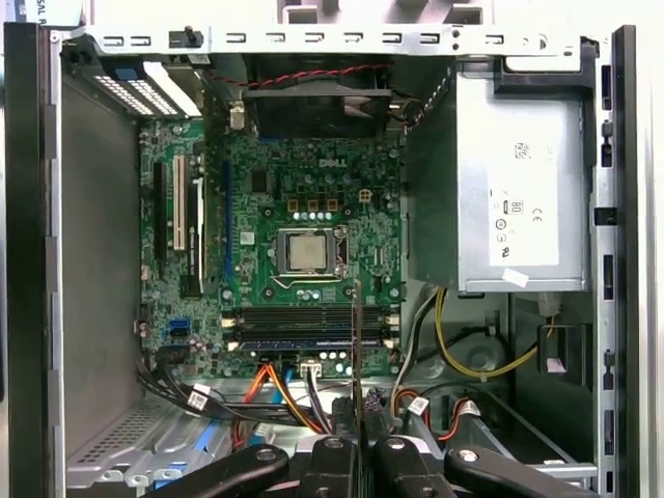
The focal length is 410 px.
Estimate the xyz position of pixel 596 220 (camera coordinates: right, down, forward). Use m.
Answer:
(0.157, -0.020, 0.241)

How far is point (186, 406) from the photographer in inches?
12.71

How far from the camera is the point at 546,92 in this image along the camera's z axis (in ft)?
0.807

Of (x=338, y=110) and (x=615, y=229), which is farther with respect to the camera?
(x=338, y=110)

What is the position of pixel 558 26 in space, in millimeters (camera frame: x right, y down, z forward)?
(132, -132, 235)

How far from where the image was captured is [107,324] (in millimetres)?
329

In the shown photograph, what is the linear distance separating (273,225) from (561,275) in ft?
0.791

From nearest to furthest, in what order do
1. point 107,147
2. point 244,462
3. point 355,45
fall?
point 244,462 → point 355,45 → point 107,147

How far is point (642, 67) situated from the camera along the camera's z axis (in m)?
0.236

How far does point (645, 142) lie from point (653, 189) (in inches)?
1.08

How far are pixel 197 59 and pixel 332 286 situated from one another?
0.728 ft

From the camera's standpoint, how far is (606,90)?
240mm

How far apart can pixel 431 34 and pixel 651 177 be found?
152mm

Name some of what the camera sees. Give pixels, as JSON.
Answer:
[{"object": "ram", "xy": [357, 342]}]

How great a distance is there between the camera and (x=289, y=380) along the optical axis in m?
0.371

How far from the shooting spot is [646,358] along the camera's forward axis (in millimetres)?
234

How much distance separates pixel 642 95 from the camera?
0.235 m

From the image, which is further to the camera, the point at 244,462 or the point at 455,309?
the point at 455,309
